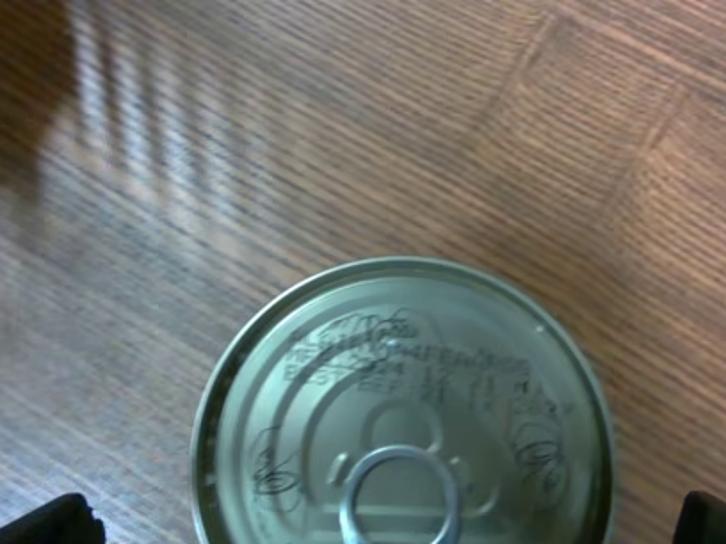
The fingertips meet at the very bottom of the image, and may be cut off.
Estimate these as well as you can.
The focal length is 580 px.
1. How far does the hand have to reach forward to get level with the round tin can at (x=404, y=472)? (in cm) Number only.
1.2
2. how much to nudge the hand left or right for the round tin can at (x=404, y=472)
(in cm) Number only. Positive means right.
0.4
